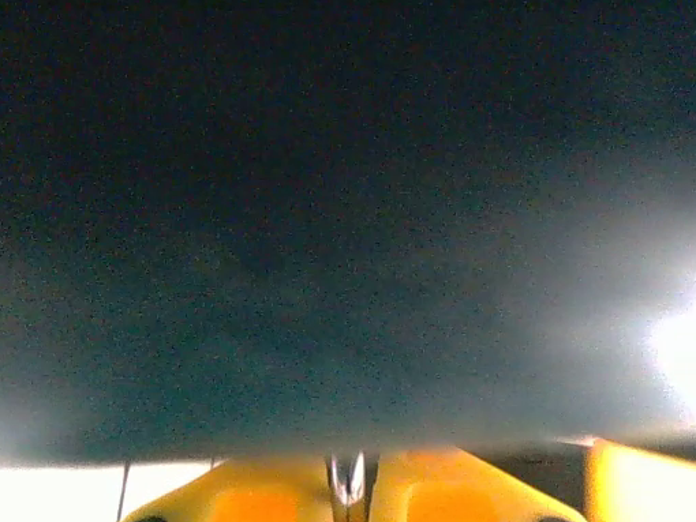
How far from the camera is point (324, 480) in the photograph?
2.79 inches

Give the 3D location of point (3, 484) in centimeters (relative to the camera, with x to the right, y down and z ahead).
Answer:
(-7.2, 4.7, 11.2)

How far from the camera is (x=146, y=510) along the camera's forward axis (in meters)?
0.07

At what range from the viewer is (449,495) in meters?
0.07

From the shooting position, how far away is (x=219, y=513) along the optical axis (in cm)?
6.6

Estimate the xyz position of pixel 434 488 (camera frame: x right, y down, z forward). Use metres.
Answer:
(0.012, 0.030, 0.072)

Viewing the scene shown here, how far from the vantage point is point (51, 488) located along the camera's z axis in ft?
0.43

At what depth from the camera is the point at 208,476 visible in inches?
2.89

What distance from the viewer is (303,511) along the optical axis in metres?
0.07

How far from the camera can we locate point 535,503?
2.60 inches

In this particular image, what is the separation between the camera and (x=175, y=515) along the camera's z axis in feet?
0.21
